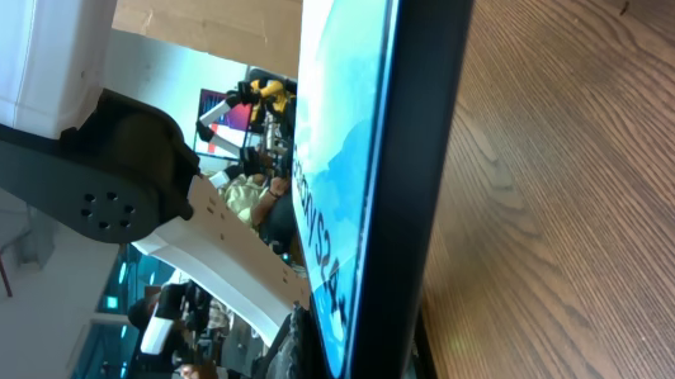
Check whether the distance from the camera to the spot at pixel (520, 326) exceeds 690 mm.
no
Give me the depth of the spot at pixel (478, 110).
468 mm
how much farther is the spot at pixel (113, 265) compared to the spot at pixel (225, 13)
3643 mm
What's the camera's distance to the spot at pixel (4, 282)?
3778 mm
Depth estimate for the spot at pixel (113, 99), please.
292 mm
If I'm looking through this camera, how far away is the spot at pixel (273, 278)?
375 mm
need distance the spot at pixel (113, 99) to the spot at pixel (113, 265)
4767 mm
